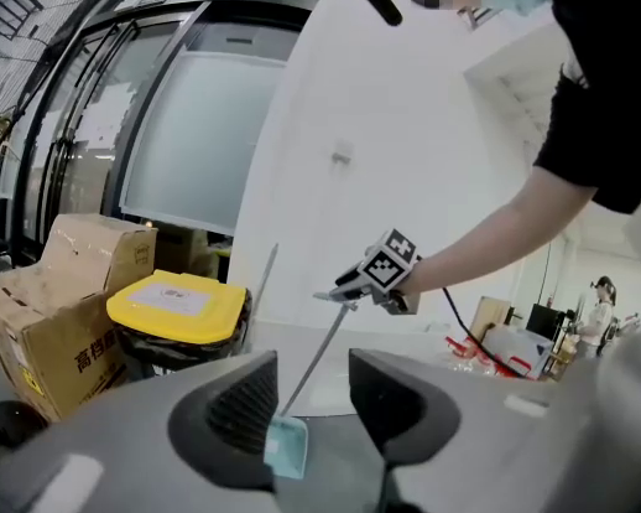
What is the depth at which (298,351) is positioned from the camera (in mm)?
653

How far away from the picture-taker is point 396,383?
7.1cm

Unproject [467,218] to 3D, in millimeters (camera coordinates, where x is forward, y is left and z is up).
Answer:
(1029, -944, 248)

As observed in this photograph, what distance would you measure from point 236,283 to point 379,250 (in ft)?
2.152

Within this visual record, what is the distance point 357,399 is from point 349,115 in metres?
1.034

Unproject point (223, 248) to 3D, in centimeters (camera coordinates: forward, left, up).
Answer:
(144.6, 80.9, 7.1)

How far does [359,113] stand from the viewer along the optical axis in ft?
2.587

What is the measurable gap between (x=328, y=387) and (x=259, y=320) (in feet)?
1.468

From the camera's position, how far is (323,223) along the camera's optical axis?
82.3cm

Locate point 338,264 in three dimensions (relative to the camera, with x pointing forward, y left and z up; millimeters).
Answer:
(864, -84, -37)

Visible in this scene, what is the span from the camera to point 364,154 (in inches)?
32.45

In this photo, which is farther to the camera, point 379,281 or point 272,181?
point 272,181

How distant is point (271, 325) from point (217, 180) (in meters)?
0.913

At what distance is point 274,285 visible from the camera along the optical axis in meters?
0.803

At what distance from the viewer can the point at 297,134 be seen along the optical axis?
74.0 cm

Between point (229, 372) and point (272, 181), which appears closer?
point (229, 372)

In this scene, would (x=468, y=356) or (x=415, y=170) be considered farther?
(x=415, y=170)

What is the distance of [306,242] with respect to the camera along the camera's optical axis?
0.815m

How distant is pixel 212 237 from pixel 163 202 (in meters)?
0.527

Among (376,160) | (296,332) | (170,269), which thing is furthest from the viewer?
(170,269)

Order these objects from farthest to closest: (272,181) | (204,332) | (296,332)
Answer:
(272,181) > (296,332) > (204,332)

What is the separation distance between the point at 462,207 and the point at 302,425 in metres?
1.477

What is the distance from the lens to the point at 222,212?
1.021 metres
